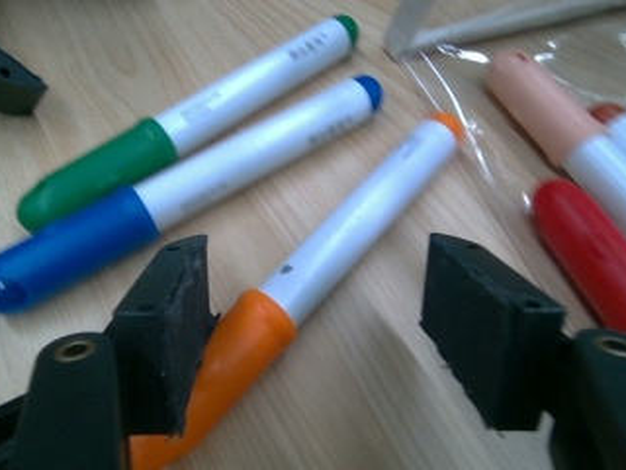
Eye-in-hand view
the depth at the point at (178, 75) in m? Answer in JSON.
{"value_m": 0.160}
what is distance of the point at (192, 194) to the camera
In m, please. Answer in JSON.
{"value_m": 0.117}
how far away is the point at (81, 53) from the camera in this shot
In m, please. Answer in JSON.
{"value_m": 0.161}
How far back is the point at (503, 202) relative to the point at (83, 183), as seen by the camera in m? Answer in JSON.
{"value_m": 0.029}
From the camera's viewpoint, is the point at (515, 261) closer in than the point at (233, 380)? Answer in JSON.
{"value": false}
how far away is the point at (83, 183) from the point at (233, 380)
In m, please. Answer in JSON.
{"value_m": 0.068}
